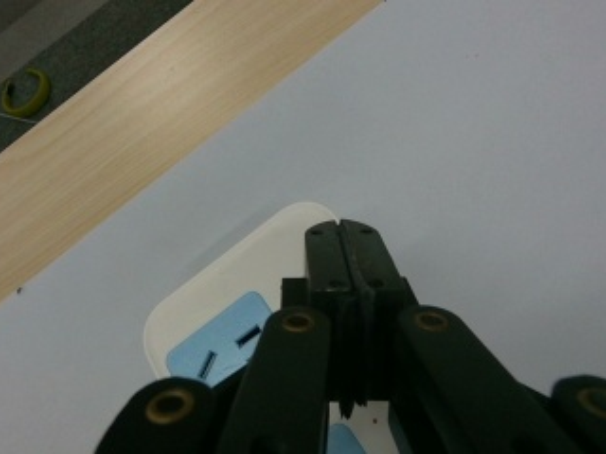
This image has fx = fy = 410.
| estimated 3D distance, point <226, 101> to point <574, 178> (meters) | 0.158 |
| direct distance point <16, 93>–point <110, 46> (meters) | 0.323 |
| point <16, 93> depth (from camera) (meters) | 1.236 |
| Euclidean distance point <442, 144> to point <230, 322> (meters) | 0.099 |
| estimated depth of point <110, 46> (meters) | 1.224 |
